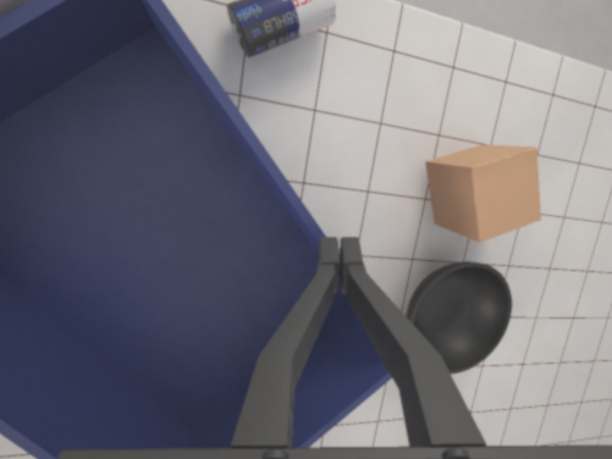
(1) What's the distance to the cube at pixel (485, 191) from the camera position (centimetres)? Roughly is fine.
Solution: About 19 centimetres from the camera.
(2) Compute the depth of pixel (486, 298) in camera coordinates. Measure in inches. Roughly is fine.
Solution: Roughly 10 inches.
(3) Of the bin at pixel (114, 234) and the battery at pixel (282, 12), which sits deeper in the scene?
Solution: Farther: the bin
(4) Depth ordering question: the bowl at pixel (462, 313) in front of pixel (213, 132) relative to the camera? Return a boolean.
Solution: false
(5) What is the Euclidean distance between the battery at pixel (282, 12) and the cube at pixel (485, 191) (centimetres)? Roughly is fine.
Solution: Around 14 centimetres, point to point.
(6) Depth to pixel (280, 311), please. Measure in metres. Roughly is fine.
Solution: 0.23 metres from the camera.
